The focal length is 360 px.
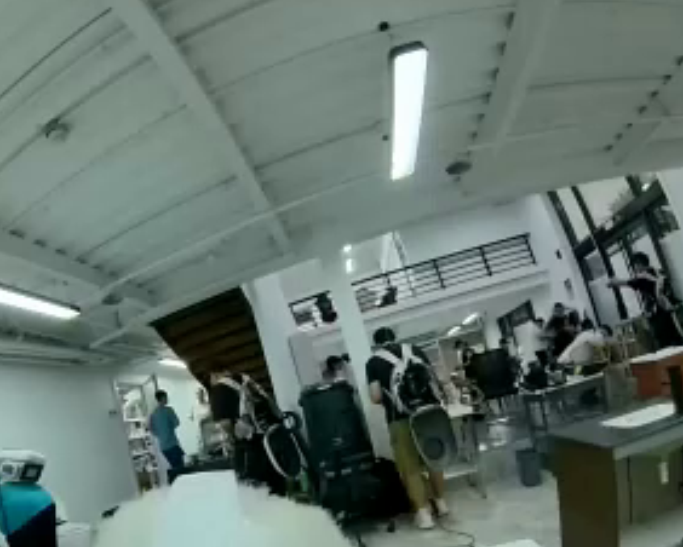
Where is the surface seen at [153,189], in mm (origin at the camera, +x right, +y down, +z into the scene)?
(-1237, -651, 2418)

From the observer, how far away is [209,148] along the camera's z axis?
232.6cm

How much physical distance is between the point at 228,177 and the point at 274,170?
1.138 feet

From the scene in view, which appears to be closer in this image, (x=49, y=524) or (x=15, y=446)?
(x=49, y=524)

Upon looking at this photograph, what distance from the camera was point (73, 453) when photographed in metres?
3.160

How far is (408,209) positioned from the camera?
3903 millimetres

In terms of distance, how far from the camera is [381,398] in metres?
2.793

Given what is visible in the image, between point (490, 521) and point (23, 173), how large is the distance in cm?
379.0

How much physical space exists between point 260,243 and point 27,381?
305.1cm

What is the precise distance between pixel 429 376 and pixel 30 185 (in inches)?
116.72

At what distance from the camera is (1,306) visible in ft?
8.125

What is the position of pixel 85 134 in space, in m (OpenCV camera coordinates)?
(-1.274, -0.860, 1.733)

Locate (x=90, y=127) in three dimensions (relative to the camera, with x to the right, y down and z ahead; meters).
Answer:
(-1.226, -0.882, 1.715)

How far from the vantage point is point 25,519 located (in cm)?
140.0

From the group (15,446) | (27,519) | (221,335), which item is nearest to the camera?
(27,519)

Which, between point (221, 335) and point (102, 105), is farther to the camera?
point (221, 335)

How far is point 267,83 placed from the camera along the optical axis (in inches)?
81.55

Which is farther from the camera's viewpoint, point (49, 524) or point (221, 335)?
point (221, 335)

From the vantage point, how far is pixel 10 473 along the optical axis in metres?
1.519

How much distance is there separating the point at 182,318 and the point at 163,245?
1.493m

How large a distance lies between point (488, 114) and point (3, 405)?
5.083 metres

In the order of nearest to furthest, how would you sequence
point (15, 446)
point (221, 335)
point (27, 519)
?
1. point (27, 519)
2. point (15, 446)
3. point (221, 335)

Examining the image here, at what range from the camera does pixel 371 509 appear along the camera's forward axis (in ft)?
8.873
